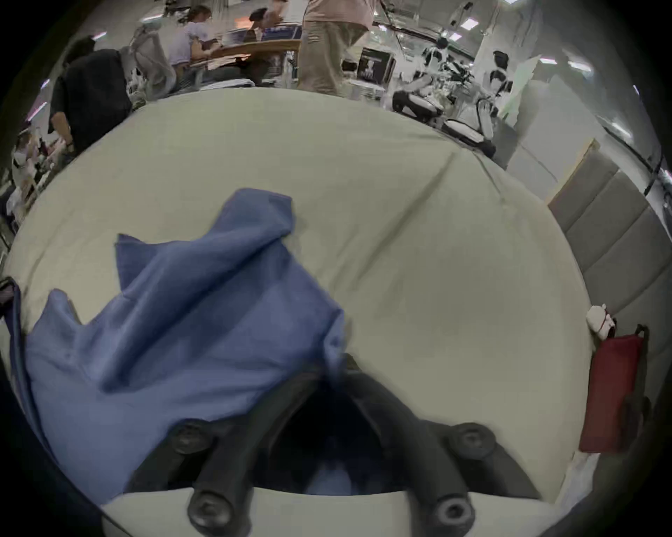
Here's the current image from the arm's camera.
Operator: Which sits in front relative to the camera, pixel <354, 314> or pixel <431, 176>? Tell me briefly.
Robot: Looking at pixel <354, 314> and pixel <431, 176>, the camera sits closer to pixel <354, 314>.
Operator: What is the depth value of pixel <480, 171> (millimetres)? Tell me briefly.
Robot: From the viewpoint of this photo, pixel <480, 171> is 351 mm away.
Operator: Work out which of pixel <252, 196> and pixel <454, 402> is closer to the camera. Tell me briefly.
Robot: Depth-wise, of pixel <252, 196> and pixel <454, 402>, the nearer is pixel <454, 402>.
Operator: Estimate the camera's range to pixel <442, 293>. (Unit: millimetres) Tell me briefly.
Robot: From where the picture was taken, pixel <442, 293> is about 151 mm away.
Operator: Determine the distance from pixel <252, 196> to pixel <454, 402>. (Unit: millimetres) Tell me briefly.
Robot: The estimated distance from pixel <454, 402> to pixel <252, 196> is 222 mm.
